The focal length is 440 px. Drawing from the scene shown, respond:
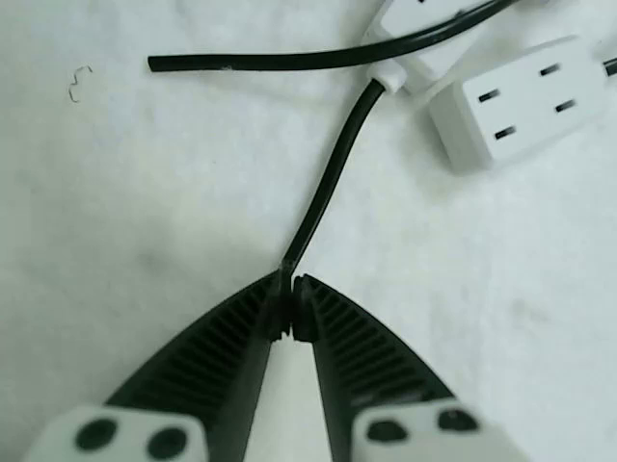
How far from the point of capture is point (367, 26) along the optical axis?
14.5 cm

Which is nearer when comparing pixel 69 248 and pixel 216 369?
pixel 216 369

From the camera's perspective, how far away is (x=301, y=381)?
0.138 meters

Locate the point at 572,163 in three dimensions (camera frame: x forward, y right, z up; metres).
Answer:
(0.149, 0.091, 0.021)

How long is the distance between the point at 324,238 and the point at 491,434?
79mm

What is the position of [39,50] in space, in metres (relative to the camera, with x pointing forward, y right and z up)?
(0.137, -0.082, 0.055)

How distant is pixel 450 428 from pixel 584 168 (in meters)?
0.117

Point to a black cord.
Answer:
(332, 177)

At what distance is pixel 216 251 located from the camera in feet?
0.451

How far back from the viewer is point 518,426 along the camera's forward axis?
14.2 centimetres

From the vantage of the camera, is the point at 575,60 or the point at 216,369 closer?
the point at 216,369

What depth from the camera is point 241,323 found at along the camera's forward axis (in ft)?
0.351

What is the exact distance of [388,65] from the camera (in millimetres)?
134

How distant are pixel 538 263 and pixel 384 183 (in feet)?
0.189

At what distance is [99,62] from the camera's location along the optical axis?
0.452 feet

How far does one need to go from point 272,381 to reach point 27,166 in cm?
10.1

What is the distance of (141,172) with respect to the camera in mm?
137
